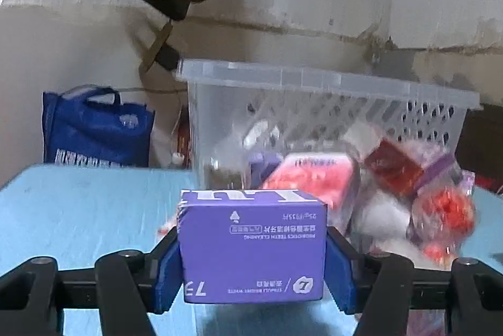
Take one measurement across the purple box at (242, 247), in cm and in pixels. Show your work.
Physical size ≈ 4.7 cm
Opposite edges: (180, 247), (324, 247)
Size in the image = 324 − 180 = 144 px
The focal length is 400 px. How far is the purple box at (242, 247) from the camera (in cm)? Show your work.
Depth = focal length × physical size ÷ size in the image = 400 × 4.7 ÷ 144 = 13.1 cm
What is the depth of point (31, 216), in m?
0.293
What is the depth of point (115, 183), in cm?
39.8
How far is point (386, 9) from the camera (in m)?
1.394
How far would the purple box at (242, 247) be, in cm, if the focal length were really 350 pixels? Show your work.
Depth = focal length × physical size ÷ size in the image = 350 × 4.7 ÷ 144 = 11.4 cm
